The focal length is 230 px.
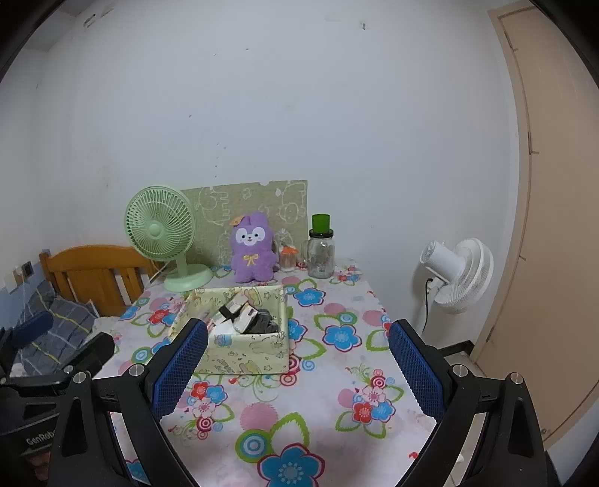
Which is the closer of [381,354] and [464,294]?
[381,354]

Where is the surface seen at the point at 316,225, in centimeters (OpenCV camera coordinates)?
(5.4, -8.7, 64.4)

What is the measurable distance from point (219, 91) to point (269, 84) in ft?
0.541

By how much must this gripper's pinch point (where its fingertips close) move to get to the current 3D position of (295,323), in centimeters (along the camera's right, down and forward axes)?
(-0.6, 11.2, 36.7)

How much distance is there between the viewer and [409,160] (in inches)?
27.65

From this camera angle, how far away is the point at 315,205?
754 millimetres

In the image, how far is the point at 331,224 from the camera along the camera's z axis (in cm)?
78.0

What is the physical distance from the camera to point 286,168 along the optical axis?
2.303 feet

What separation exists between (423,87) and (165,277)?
1.178 metres

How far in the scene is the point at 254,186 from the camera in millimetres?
718

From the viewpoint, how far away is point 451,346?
109.9 cm

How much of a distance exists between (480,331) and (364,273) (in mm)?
938

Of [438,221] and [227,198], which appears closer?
[227,198]

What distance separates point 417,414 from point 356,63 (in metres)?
0.947

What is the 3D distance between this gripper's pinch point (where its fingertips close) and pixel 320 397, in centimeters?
26.4

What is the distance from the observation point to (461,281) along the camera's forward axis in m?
0.630

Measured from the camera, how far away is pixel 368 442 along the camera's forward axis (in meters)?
0.230

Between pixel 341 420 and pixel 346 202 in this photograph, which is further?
pixel 346 202

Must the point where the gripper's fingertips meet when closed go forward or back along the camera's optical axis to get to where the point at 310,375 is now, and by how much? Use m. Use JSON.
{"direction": "forward", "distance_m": 0.230}

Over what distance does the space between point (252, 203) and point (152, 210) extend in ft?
1.083

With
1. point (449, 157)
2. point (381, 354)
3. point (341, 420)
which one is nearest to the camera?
point (341, 420)

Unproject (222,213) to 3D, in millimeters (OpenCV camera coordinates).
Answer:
(-256, -146, 743)

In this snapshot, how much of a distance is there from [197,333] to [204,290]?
382 millimetres

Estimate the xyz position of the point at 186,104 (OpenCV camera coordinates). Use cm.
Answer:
(-37.3, -51.0, 58.5)

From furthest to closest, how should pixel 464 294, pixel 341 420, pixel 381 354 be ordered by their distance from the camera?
1. pixel 464 294
2. pixel 381 354
3. pixel 341 420

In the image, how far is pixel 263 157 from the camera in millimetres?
684

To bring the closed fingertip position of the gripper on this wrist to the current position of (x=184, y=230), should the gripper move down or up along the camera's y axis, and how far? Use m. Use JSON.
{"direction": "up", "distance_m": 0.104}
